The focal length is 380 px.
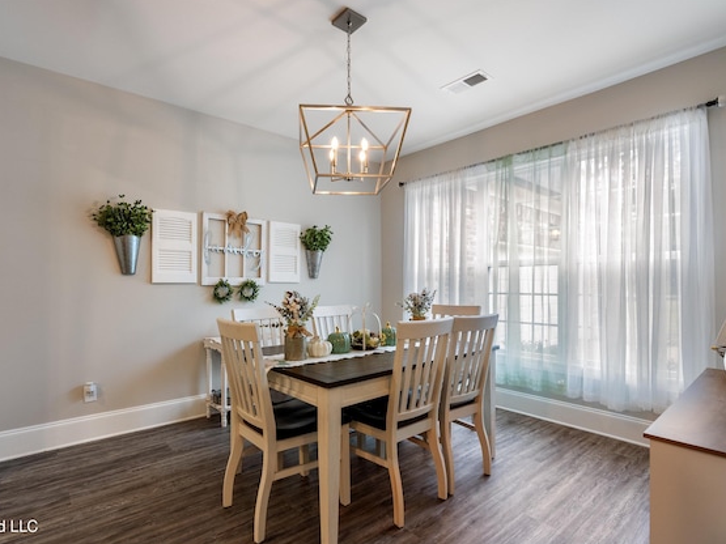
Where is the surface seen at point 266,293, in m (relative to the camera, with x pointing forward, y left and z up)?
(3.99, 1.03, -0.23)

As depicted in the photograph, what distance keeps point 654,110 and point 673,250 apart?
3.53 ft

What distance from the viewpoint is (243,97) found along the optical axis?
131 inches

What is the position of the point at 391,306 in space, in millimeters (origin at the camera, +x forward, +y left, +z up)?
(4962, -359, -447)

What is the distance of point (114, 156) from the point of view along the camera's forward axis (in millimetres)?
3084

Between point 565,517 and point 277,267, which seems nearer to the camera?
point 565,517

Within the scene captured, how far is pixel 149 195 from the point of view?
3.25 m

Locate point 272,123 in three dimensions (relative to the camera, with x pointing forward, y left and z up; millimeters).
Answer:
(3871, 932, 1521)

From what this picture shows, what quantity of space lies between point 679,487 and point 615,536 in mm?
1085

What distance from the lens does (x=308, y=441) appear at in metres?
1.96

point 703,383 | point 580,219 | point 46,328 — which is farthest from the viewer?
point 580,219

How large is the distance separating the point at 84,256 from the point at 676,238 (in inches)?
176

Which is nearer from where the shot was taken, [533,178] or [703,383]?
[703,383]

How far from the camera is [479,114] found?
380 centimetres

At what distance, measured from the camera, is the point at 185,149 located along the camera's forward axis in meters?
3.47

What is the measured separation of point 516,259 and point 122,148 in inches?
144

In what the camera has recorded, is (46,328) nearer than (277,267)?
Yes

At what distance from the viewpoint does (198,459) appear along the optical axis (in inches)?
105

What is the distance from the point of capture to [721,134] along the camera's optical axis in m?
2.76

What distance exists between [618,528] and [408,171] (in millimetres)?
3860

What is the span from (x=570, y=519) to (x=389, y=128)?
3.57m

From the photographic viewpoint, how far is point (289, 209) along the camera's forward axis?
4195 mm

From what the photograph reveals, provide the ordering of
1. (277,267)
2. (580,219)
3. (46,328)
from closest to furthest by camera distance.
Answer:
1. (46,328)
2. (580,219)
3. (277,267)
